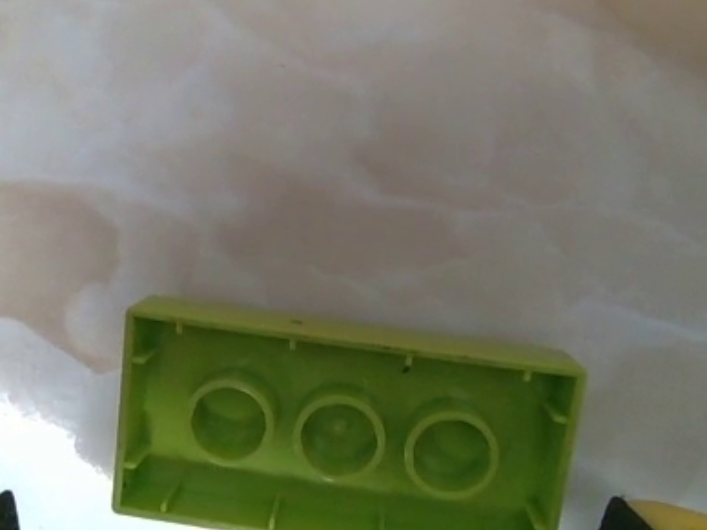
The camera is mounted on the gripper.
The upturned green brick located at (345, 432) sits 109 mm from the camera.
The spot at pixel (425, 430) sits 108 mm from the camera.
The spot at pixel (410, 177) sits 109 mm from the camera.
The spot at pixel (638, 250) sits 110 mm from the camera.
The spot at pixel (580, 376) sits 104 mm from the camera.
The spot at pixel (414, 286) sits 111 mm from the camera.
